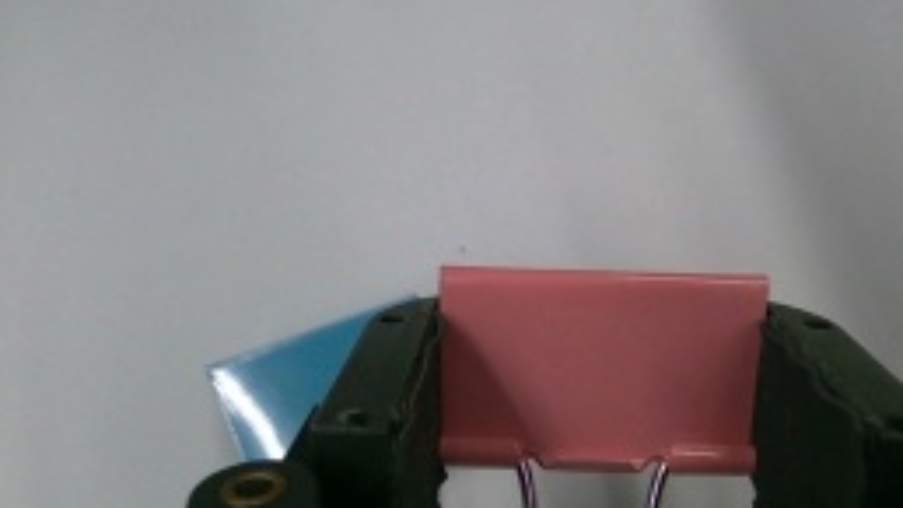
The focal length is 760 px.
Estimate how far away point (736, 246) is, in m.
0.16
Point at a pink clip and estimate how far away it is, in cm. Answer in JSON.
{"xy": [600, 362], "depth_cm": 9.4}
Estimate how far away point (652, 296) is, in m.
0.09
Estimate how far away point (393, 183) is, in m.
0.18
